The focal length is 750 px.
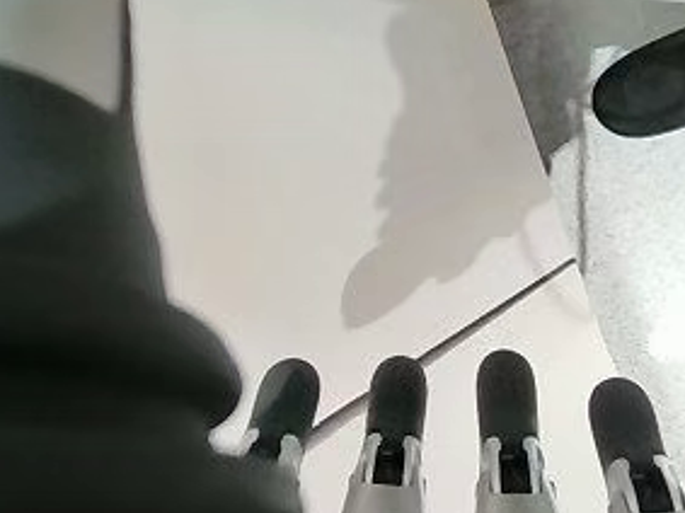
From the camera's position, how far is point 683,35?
0.501m

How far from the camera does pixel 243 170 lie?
21.0 cm

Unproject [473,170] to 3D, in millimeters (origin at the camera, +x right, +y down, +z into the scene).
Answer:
(69, -45, 388)

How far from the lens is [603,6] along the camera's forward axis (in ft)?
1.818

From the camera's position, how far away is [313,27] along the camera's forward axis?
0.274 m

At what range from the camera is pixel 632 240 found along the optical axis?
57.6 cm

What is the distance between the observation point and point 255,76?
228 millimetres

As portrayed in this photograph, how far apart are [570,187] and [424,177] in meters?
0.304

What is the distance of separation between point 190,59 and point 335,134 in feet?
0.234

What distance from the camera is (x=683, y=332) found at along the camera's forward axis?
0.569 metres

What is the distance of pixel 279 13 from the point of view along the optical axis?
254 millimetres

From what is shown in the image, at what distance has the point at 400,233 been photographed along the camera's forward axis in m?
0.289

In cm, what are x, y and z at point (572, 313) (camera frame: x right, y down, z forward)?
(14.5, 3.6, 46.6)

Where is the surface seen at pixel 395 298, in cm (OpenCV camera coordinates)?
(1.9, 1.5, 26.8)
